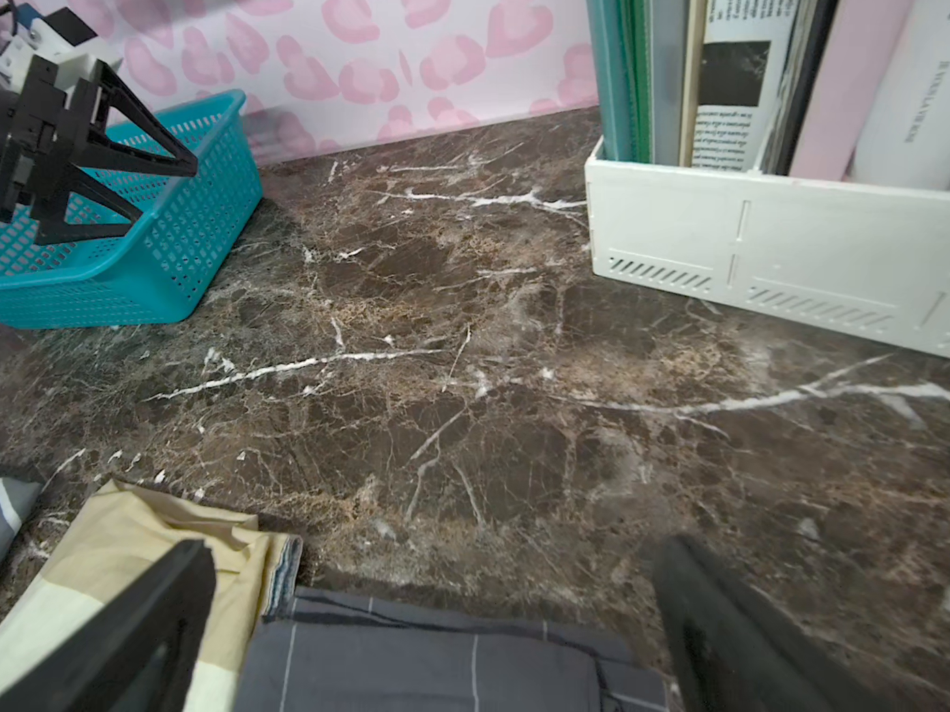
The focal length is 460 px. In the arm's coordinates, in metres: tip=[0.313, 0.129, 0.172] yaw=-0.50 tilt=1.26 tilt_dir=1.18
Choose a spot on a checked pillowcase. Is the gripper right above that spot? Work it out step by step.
Checked pillowcase: pixel (417, 659)
Spot straight below the gripper: (546, 688)
Offset right in the image ≈ -0.061 m
Offset up in the image ≈ 0.012 m
Image right, in the arm's axes = (cos(yaw), sin(yaw)) = (cos(-0.50), sin(-0.50)) = (0.878, -0.479)
Image up, in the arm's axes = (-sin(yaw), cos(yaw)) = (0.479, 0.878)
Move = offset right · image right + offset up · image up = -0.061 · (0.878, -0.479) + 0.012 · (0.479, 0.878) = (-0.048, 0.040) m
New position = tip + move = (0.313, 0.129) + (-0.048, 0.040) = (0.265, 0.169) m
Length of the move = √((-0.048)² + 0.040²) = 0.062 m
Lined up (within 0.02 m)? 0.062 ≥ 0.02, so no
